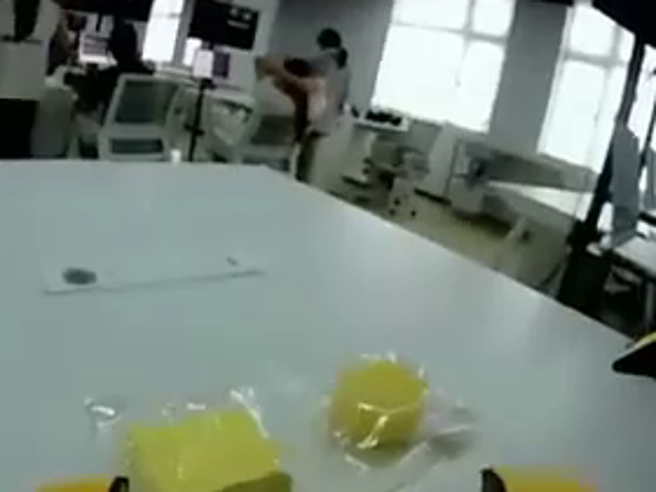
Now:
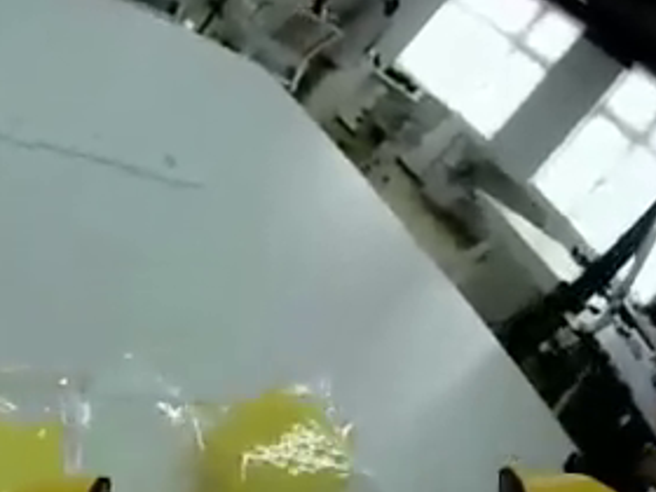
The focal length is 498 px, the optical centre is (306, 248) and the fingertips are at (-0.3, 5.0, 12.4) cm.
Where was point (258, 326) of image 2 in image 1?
[342, 339]
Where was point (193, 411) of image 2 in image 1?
[318, 395]
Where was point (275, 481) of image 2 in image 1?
[382, 415]
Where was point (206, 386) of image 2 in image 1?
[322, 375]
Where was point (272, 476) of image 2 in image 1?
[379, 412]
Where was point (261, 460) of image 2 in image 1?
[369, 405]
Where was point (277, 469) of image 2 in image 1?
[381, 407]
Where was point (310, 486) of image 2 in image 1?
[406, 411]
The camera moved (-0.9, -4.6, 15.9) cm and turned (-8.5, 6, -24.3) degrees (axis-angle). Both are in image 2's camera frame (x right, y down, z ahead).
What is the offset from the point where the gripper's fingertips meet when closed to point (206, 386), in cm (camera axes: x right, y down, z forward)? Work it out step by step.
Match in image 1: (322, 375)
Lens distortion: small
Without the rotation = (322, 375) rotated by (8.5, -6, 24.3) degrees = (234, 286)
Parallax in y = 286 − 386 = -100 px
Pixels from centre = 286 − 248 = 38 px
Depth = (focal length × move down − pixels from centre × move ahead) / parallax = (498 × (-4.6) − 38 × 15.9) / (-100) = (-2290.8 − 604.2) / (-100) = -2895 / (-100) = 28.9 cm
Right of the camera ≈ -6.1 cm
Down from the camera ≈ 8.3 cm
From the fingertips = (right, down, depth) − fingertips = (-6.1, 8.3, 28.9) − (-0.3, 5.0, 12.4) = (-5.8, 3.3, 16.5) cm
Between the fingers? no
